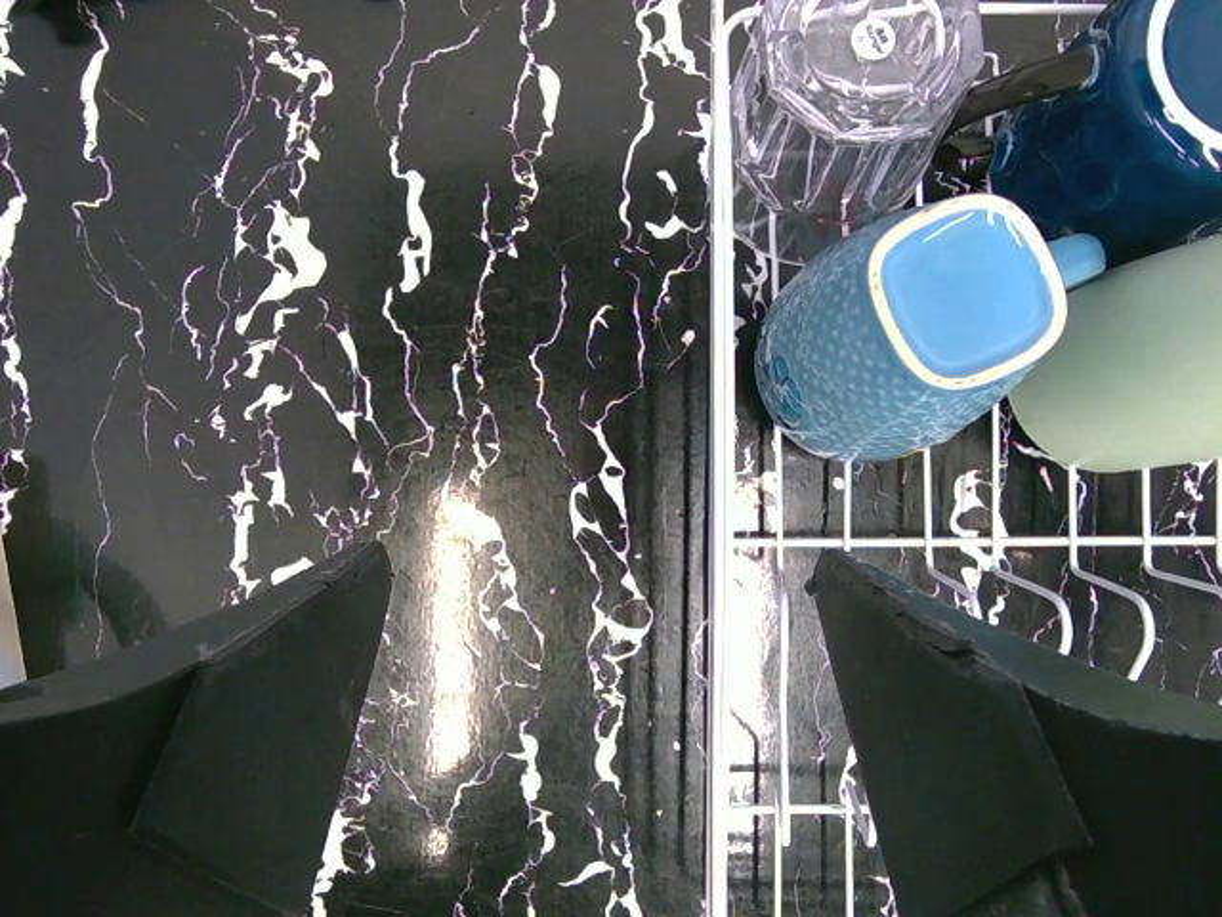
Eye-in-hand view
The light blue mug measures 2.5 in across.
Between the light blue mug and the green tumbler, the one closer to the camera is the light blue mug.
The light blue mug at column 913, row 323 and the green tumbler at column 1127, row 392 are 3.7 in apart.
